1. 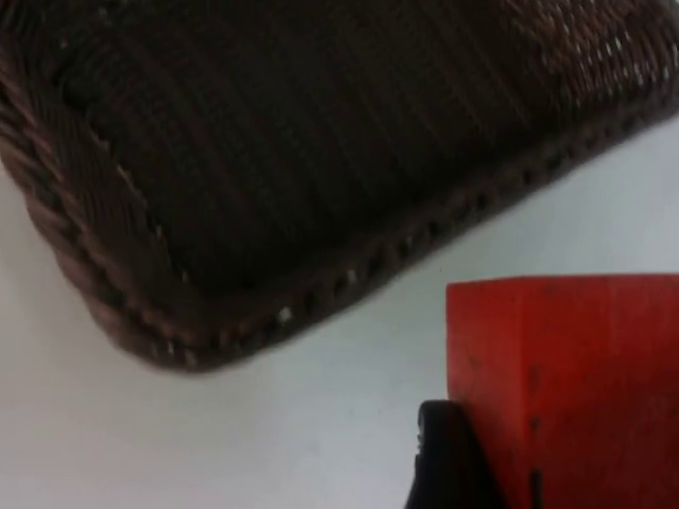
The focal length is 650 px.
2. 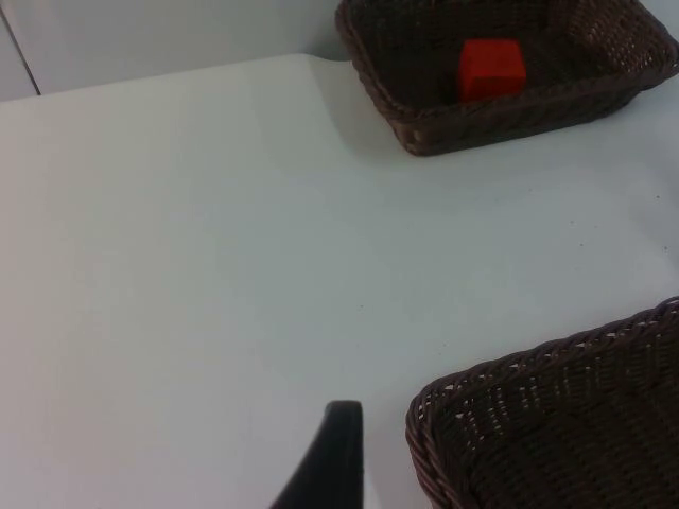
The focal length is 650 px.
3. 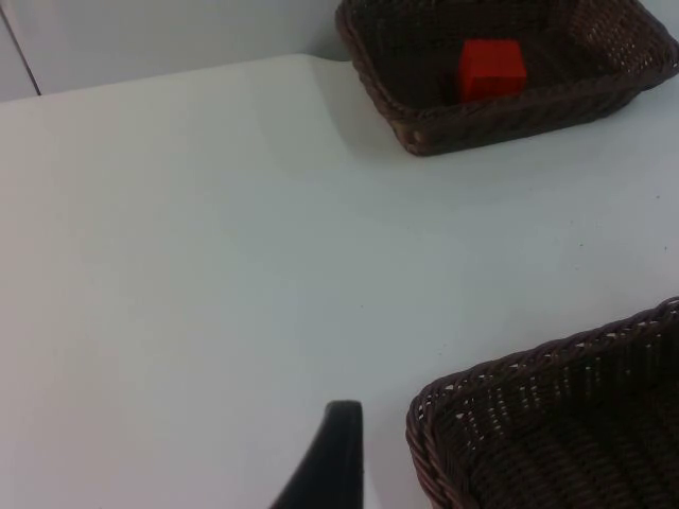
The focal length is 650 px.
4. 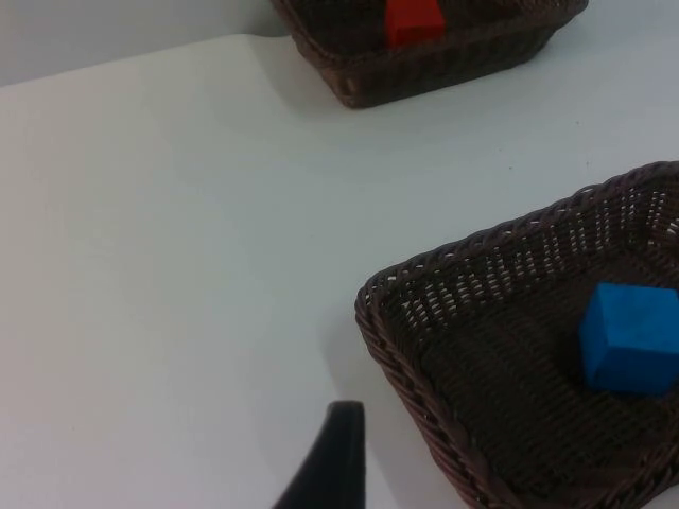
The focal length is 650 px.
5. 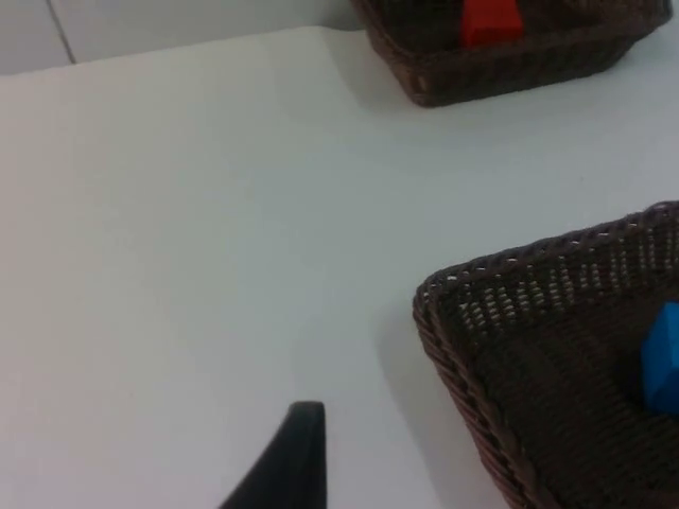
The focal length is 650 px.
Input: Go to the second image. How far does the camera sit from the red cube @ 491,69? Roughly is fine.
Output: 579 mm.
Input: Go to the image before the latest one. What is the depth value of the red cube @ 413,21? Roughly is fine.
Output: 628 mm.
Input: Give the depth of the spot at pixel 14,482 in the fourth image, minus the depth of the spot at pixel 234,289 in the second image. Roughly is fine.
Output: -108 mm.
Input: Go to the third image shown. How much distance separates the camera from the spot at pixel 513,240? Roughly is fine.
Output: 549 mm.
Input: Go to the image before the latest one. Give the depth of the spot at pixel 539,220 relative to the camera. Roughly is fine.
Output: 463 mm.
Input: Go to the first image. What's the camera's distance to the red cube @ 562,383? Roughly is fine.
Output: 87 mm.
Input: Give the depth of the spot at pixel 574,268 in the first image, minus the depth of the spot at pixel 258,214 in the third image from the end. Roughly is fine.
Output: -234 mm.
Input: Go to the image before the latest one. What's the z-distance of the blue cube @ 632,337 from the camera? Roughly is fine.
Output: 396 mm.
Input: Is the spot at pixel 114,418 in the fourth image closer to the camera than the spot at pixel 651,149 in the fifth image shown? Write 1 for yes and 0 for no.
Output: 1
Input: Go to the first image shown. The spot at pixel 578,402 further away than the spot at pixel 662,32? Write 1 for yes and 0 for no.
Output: 0
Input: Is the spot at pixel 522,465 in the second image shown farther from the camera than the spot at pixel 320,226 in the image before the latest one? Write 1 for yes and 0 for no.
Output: 0
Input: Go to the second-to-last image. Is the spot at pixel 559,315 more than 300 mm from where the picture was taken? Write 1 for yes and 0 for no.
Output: 1
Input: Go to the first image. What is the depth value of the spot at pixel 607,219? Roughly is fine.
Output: 347 mm.
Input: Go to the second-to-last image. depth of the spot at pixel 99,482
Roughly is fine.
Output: 410 mm.
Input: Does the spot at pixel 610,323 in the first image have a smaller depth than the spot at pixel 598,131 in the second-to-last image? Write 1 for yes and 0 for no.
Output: 1
